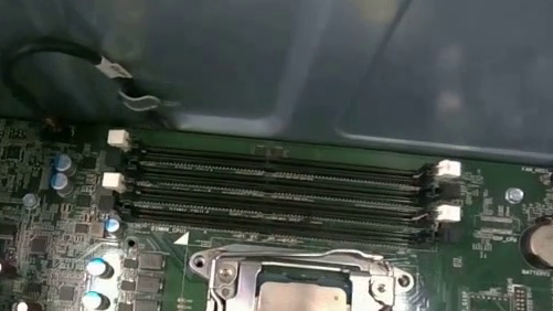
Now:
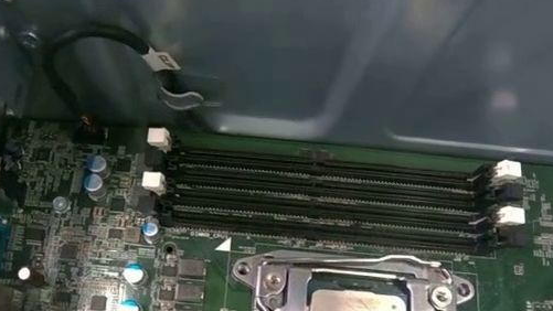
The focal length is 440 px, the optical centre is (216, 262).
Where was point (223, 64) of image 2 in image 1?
[174, 72]
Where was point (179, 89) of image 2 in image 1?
[136, 93]
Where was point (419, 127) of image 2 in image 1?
[367, 127]
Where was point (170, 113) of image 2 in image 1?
[131, 113]
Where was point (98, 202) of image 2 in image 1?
[65, 198]
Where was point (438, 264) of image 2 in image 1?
[381, 257]
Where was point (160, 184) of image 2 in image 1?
[119, 184]
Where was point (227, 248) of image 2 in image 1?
[185, 242]
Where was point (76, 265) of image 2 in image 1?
[46, 258]
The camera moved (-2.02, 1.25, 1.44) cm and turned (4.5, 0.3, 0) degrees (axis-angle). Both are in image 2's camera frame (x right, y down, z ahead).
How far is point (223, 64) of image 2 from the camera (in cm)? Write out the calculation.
Same point in image 1: (174, 72)
Lens distortion: small
With the camera's turn undone = (174, 72) rotated by (-4.5, -0.3, 0) degrees = (173, 112)
Parallax in x = 173 - 223 = -50 px
Pixels from centre = 173 - 216 = -43 px
Depth = (focal length · move right - pixels from centre · move ahead) / parallax = (440 · (-2.02) - (-43) · 1.44) / (-50) = (-888.8 - (-61.92)) / (-50) = -826.88 / (-50) = 16.5 cm
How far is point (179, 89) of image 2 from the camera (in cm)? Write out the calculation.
Same point in image 1: (136, 93)
Lens distortion: small
With the camera's turn undone = (136, 93) rotated by (-4.5, -0.3, 0) degrees = (136, 131)
Parallax in x = 136 - 179 = -43 px
Pixels from centre = 136 - 216 = -80 px
Depth = (focal length · move right - pixels from centre · move ahead) / parallax = (440 · (-2.02) - (-80) · 1.44) / (-43) = (-888.8 - (-115.2)) / (-43) = -773.6 / (-43) = 18.0 cm
